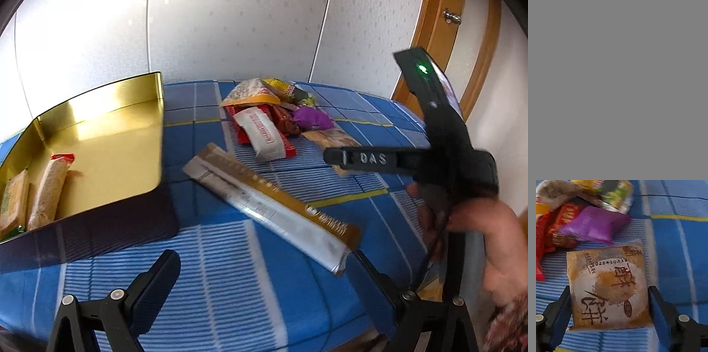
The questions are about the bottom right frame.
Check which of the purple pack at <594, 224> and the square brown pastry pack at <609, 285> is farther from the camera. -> purple pack
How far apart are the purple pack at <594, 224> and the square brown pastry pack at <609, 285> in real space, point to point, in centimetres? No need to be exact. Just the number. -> 6
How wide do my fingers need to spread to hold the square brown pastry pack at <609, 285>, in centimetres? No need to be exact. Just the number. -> 6
